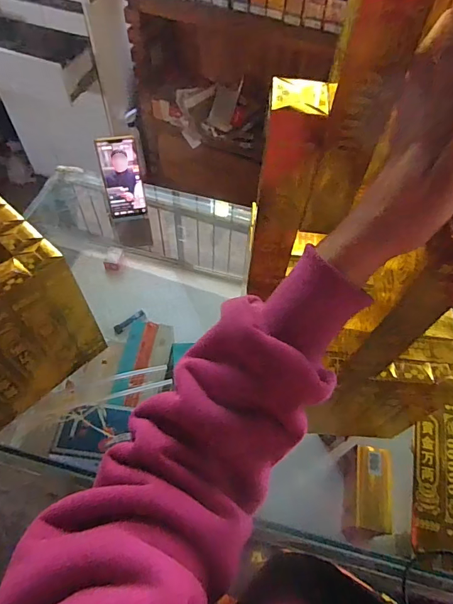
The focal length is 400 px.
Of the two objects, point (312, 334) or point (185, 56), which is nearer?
point (312, 334)

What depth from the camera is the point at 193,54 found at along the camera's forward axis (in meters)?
1.561

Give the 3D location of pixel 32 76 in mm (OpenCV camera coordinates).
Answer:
(-631, -733, 1332)

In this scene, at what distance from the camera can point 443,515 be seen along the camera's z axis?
0.538 meters

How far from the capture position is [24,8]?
1322 mm

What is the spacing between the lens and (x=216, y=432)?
0.262 metres

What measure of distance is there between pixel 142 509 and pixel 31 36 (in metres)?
1.678

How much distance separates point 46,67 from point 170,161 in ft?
2.022

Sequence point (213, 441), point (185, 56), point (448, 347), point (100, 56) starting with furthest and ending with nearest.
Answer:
point (185, 56)
point (100, 56)
point (448, 347)
point (213, 441)

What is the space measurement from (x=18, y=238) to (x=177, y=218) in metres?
2.184

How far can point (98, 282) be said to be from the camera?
0.990 meters

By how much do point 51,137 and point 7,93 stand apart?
0.628 ft

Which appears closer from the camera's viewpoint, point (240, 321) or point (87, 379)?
point (240, 321)

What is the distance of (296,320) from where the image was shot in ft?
0.894

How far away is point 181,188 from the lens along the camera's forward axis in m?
1.887

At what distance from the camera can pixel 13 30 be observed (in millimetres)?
1384

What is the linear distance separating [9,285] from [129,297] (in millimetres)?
540

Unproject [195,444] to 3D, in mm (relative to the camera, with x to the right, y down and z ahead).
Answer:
(-21, 95, 266)

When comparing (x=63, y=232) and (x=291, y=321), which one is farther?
(x=63, y=232)

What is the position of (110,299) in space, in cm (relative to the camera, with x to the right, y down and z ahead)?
(-28.2, -0.5, 98.6)

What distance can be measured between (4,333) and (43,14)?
1.332m

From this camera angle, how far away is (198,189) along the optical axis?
74.44 inches

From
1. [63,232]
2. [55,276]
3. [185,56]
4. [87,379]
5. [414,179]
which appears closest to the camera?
[414,179]
